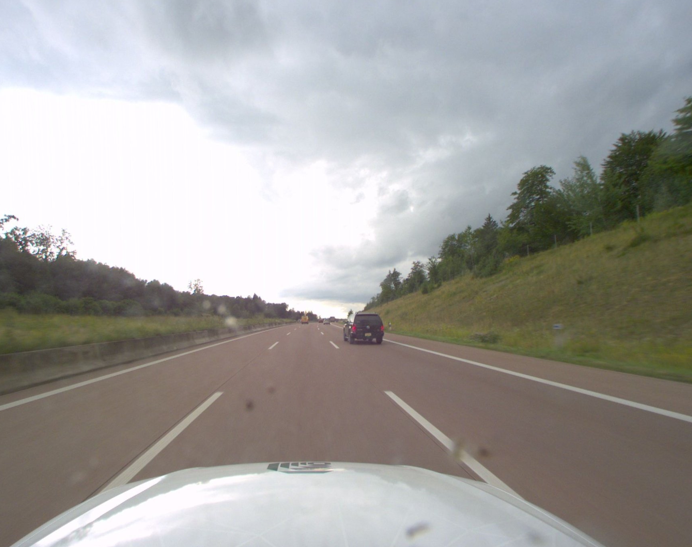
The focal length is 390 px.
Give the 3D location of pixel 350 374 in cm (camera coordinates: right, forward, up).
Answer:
(6, 1028, -267)

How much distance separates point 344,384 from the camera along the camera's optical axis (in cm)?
867

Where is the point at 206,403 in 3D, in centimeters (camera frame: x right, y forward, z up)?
(-254, 654, -231)

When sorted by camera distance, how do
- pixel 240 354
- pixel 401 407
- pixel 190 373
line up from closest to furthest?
pixel 401 407 → pixel 190 373 → pixel 240 354

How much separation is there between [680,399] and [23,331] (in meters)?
14.8

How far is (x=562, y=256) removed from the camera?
129 ft

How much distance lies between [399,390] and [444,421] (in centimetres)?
228

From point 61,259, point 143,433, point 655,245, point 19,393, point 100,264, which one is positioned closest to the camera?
point 143,433

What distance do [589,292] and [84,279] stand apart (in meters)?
76.1

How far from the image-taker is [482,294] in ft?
146

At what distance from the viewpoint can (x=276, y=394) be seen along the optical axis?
7.45m

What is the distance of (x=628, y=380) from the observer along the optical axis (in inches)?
381

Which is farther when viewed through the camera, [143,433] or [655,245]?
[655,245]

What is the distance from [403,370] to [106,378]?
26.6 feet

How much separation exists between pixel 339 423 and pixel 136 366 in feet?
30.8

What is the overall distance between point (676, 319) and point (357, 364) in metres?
12.9

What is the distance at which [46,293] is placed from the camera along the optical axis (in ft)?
186

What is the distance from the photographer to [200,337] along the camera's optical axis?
76.3ft

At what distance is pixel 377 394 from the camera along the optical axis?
7.60 metres

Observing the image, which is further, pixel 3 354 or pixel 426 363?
pixel 426 363

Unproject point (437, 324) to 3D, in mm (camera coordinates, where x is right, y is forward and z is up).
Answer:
(9007, 41140, -5275)

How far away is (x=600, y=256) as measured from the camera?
32.6 metres

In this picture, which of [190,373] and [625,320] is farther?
[625,320]
